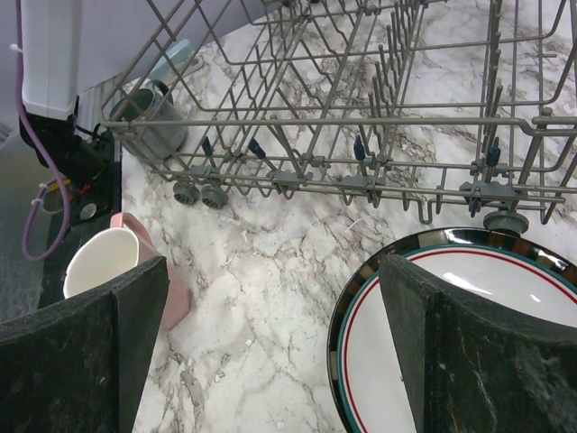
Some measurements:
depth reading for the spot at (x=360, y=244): 383 mm
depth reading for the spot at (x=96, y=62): 734 mm
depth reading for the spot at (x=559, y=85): 361 mm
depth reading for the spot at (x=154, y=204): 515 mm
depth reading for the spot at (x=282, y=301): 376 mm
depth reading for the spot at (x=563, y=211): 337 mm
